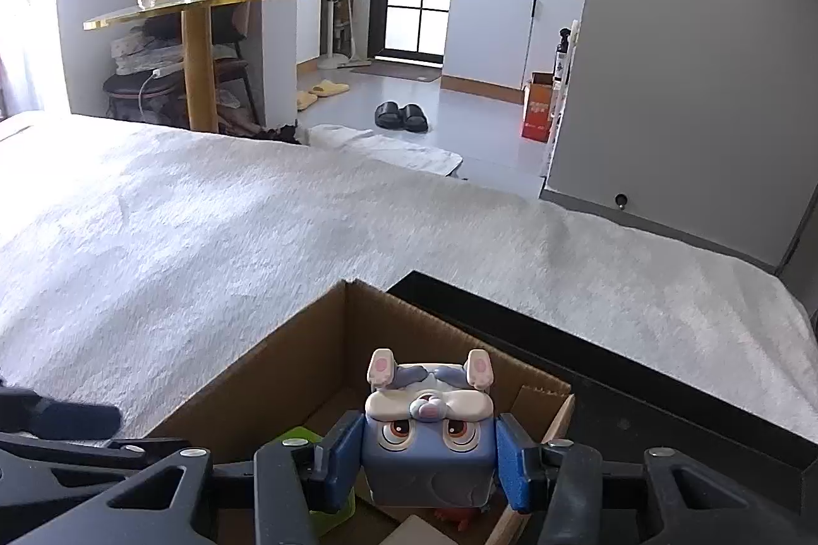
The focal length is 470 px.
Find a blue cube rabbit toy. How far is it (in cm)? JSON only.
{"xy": [428, 448], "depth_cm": 12.5}
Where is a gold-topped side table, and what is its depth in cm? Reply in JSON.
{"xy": [195, 5], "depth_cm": 63.8}
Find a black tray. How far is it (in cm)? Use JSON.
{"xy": [669, 391], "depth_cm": 32.9}
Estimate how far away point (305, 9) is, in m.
2.273
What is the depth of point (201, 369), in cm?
32.6
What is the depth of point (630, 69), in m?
1.146
